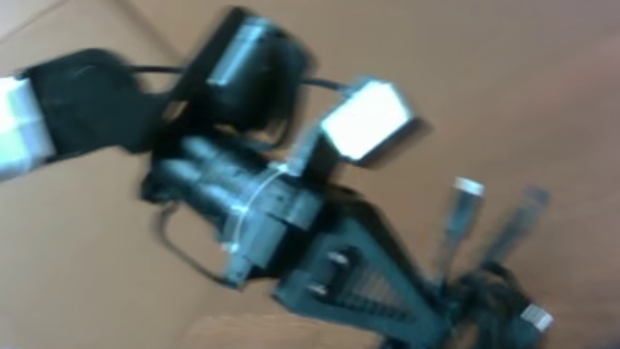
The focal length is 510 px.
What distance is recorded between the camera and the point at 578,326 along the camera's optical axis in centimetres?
33.5

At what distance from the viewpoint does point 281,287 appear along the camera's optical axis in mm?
266

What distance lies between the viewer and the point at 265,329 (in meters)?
0.697

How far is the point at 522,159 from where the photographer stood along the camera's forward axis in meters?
0.530

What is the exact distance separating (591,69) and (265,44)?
1.346 feet

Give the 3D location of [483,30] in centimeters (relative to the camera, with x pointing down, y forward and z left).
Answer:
(-18.4, 68.0, -22.0)

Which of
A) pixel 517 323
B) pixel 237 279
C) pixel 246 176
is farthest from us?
pixel 246 176

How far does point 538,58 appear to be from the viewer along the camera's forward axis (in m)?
0.668

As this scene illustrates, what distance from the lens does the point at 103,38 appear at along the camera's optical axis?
93.7 cm

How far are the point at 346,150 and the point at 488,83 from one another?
52.8 centimetres

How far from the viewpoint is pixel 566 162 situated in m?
0.475

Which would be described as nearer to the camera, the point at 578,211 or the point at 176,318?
the point at 578,211

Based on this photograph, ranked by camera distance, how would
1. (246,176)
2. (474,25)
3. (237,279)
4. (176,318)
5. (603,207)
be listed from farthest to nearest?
1. (176,318)
2. (474,25)
3. (603,207)
4. (246,176)
5. (237,279)

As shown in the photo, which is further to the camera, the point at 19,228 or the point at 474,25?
the point at 19,228

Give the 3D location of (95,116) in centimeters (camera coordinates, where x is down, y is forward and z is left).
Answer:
(-3.4, 28.4, 12.5)

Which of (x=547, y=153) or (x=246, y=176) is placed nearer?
(x=246, y=176)

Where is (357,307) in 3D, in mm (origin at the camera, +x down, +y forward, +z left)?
(69, 264, -24)

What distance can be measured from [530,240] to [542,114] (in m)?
0.191

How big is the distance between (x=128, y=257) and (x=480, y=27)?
2.433ft

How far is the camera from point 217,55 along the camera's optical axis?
0.308 meters

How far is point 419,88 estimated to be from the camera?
2.609 feet

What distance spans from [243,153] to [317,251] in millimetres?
76

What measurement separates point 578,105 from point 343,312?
1.268ft
